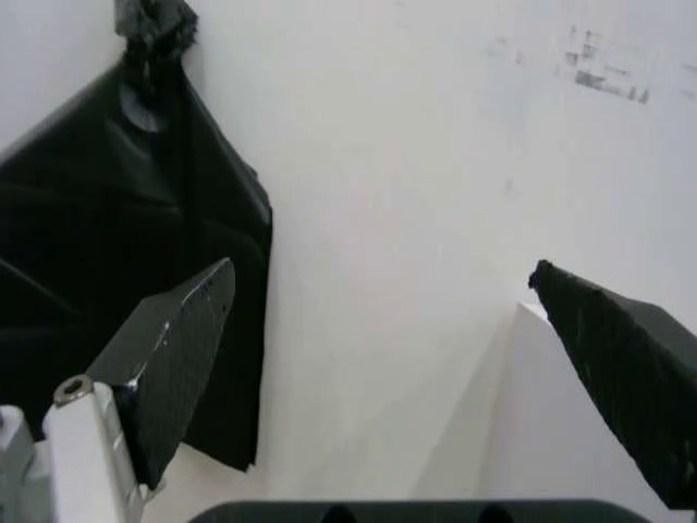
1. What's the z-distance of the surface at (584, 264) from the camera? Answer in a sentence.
The depth is 0.499 metres.
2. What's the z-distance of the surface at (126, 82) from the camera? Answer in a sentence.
The depth is 0.385 metres.
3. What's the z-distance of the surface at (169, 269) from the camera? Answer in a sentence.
The depth is 0.429 metres.
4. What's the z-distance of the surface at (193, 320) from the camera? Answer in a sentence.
The depth is 0.094 metres.
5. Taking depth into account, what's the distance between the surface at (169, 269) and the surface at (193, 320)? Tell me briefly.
Best guess: 0.376 metres.
